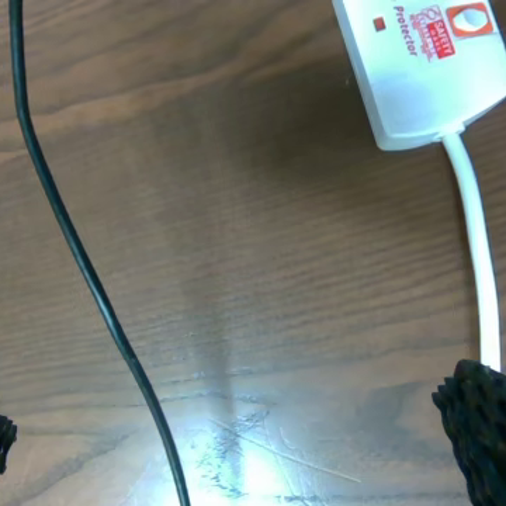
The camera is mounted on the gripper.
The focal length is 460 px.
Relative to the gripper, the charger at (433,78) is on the right.
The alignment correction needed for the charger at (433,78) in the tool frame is 0.109m to the right and 0.057m up.
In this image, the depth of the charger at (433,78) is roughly 0.214m.
